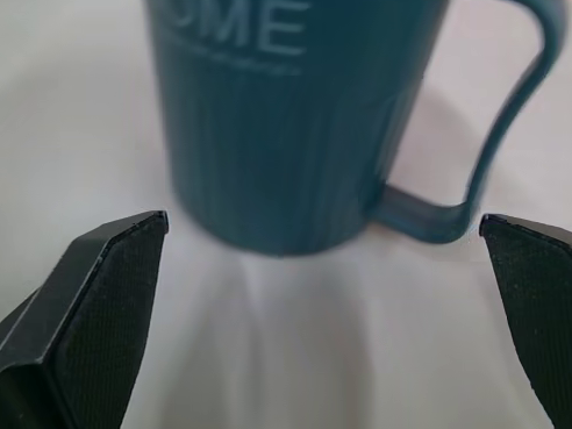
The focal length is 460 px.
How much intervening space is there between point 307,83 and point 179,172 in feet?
0.196

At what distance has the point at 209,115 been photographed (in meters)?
0.107

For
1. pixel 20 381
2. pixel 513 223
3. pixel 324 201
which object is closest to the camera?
pixel 20 381

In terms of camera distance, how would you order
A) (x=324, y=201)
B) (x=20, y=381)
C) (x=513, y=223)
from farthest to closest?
1. (x=324, y=201)
2. (x=513, y=223)
3. (x=20, y=381)

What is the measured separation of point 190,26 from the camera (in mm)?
91

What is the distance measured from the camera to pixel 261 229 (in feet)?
0.446

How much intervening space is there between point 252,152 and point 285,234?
3.4 cm

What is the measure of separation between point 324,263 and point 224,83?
0.066m

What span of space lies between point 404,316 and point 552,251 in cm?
5.8

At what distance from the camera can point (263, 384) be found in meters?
0.114

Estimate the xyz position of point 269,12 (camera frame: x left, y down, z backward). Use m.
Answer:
(0.003, -0.037, -0.082)

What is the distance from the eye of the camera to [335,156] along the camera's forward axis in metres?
0.115

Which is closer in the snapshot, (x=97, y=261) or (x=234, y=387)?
(x=97, y=261)

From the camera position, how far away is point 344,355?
12.1 cm

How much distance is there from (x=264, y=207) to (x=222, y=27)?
5.4 cm

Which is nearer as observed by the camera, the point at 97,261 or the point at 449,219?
the point at 97,261

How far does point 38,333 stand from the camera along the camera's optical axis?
0.192 ft

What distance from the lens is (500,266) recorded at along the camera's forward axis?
0.094 meters

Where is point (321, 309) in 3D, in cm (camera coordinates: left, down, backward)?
(-1.0, 2.7, -12.9)

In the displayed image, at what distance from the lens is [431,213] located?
142 millimetres

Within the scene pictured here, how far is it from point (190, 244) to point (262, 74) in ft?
0.214

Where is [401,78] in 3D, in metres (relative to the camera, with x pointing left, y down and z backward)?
(-0.026, -0.031, -0.104)
